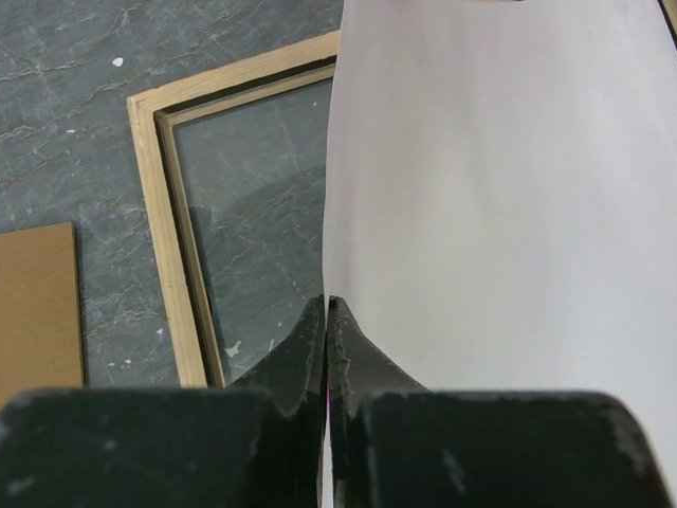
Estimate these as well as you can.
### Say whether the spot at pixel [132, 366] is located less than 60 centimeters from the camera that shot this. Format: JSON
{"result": true}

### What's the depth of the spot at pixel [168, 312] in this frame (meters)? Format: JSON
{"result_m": 0.252}

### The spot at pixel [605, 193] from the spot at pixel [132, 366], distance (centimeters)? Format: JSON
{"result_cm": 28.7}

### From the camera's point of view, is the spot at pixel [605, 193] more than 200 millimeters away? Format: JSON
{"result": true}

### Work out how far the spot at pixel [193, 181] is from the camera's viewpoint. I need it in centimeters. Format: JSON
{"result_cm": 28.0}

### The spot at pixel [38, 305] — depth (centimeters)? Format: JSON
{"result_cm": 27.7}

